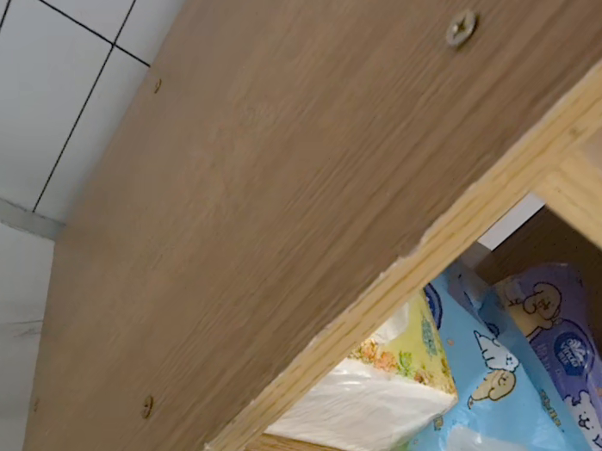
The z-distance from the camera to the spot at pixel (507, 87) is 4.5 in.
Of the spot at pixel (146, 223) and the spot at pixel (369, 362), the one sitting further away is the spot at pixel (146, 223).
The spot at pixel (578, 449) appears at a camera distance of 10.2 in.
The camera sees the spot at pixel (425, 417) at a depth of 8.9 in.
